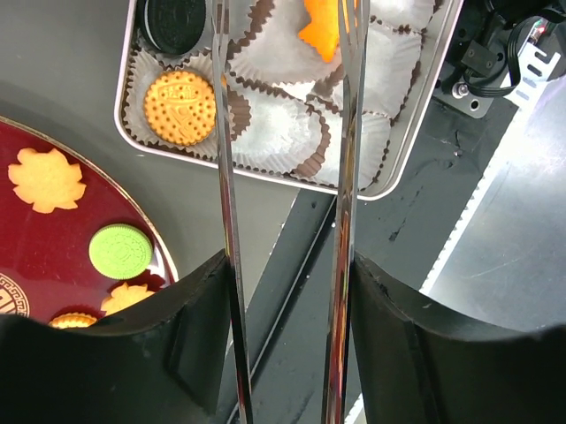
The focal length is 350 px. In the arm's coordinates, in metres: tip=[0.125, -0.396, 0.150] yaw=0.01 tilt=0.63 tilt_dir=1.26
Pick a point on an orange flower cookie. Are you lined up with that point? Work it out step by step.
Orange flower cookie: pixel (46, 181)
Spot straight below the gripper: (253, 190)
Error right in the image ~ -0.140 m
Error up in the image ~ 0.018 m
Image right, in the arm's axes = (cos(yaw), sin(yaw)) = (cos(0.01), sin(0.01)) = (1.000, 0.010)
Image up, in the arm's axes = (-sin(yaw), cos(yaw)) = (-0.010, 1.000)
Move = error right * image right + error up * image up = -0.140 * (1.000, 0.010) + 0.018 * (-0.010, 1.000) = (-0.140, 0.017) m
New position = tip + move = (0.125, -0.396) + (-0.140, 0.017) = (-0.015, -0.379) m
Length of the move = sqrt((-0.140)**2 + 0.017**2) = 0.141 m
Lined up (within 0.02 m)? 0.141 >= 0.02, so no
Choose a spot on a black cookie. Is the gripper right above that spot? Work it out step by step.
Black cookie: pixel (172, 24)
Spot straight below the gripper: (253, 190)
Error right in the image ~ -0.049 m
Error up in the image ~ 0.111 m
Image right, in the arm's axes = (cos(yaw), sin(yaw)) = (cos(0.01), sin(0.01)) = (1.000, 0.010)
Image up, in the arm's axes = (-sin(yaw), cos(yaw)) = (-0.010, 1.000)
Move = error right * image right + error up * image up = -0.049 * (1.000, 0.010) + 0.111 * (-0.010, 1.000) = (-0.050, 0.111) m
New position = tip + move = (0.125, -0.396) + (-0.050, 0.111) = (0.075, -0.285) m
Length of the move = sqrt((-0.050)**2 + 0.111**2) = 0.122 m
Lined up (within 0.02 m)? 0.122 >= 0.02, so no
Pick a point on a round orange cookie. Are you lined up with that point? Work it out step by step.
Round orange cookie: pixel (179, 105)
Spot straight below the gripper: (253, 190)
Error right in the image ~ -0.049 m
Error up in the image ~ 0.065 m
Image right, in the arm's axes = (cos(yaw), sin(yaw)) = (cos(0.01), sin(0.01)) = (1.000, 0.010)
Image up, in the arm's axes = (-sin(yaw), cos(yaw)) = (-0.010, 1.000)
Move = error right * image right + error up * image up = -0.049 * (1.000, 0.010) + 0.065 * (-0.010, 1.000) = (-0.050, 0.065) m
New position = tip + move = (0.125, -0.396) + (-0.050, 0.065) = (0.075, -0.331) m
Length of the move = sqrt((-0.050)**2 + 0.065**2) = 0.082 m
Lined up (within 0.02 m)? 0.082 >= 0.02, so no
